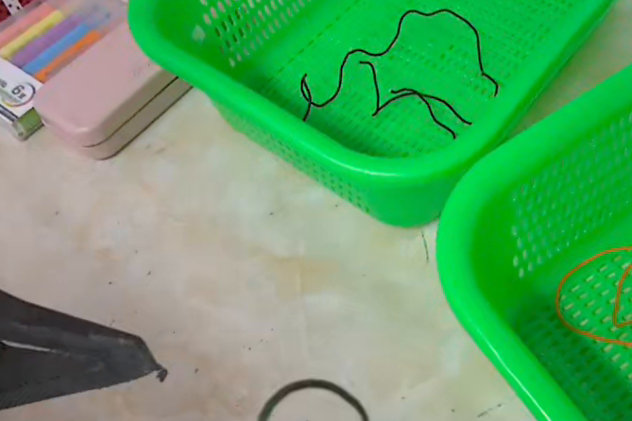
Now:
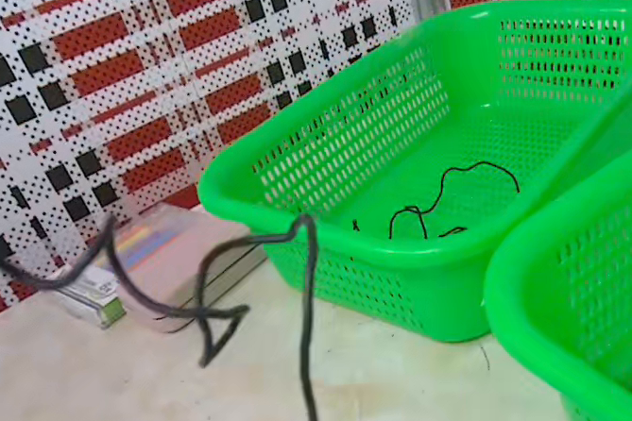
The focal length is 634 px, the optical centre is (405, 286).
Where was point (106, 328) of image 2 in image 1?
[24, 139]
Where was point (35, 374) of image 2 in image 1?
out of view
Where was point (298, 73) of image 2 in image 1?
out of view
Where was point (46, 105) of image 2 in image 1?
out of view
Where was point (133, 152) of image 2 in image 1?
out of view
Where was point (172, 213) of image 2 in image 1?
out of view
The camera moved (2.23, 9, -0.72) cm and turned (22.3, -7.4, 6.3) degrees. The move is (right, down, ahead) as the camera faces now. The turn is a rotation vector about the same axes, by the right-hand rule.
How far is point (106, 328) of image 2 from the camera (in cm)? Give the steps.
Match in image 1: (24, 139)
Lens distortion: small, but non-square pixels can throw off triangulation
Depth ≈ 51.9 cm
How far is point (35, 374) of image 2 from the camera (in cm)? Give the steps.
Match in image 1: out of view, so can't triangulate
Depth ≈ 49.3 cm
